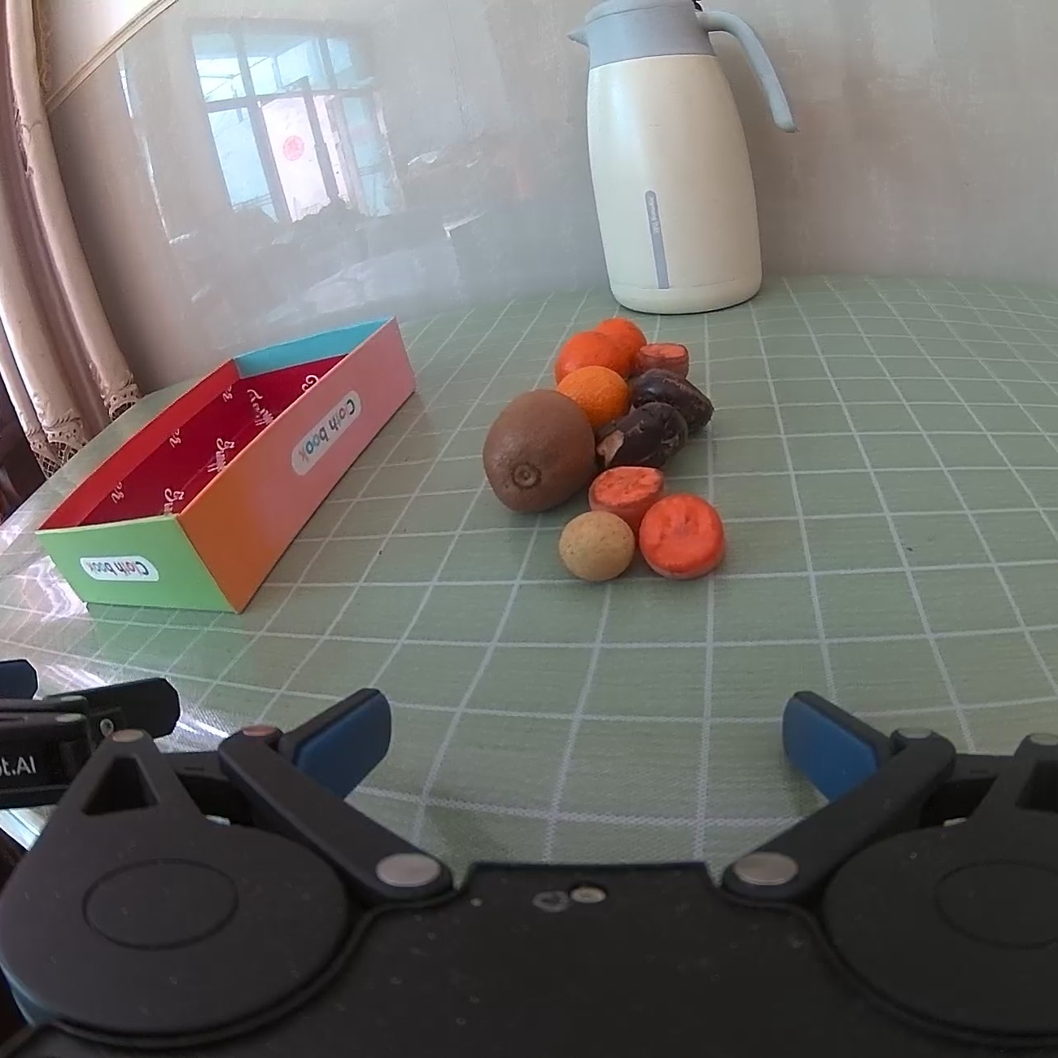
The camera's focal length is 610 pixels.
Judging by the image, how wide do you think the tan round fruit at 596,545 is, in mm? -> about 27 mm
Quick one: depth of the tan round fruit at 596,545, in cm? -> about 21.0 cm
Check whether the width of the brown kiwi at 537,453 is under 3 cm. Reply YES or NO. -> NO
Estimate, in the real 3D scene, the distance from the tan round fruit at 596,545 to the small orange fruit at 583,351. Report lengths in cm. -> about 14.5 cm
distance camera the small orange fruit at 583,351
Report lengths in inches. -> about 12.2 in
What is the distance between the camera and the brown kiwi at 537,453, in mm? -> about 235 mm
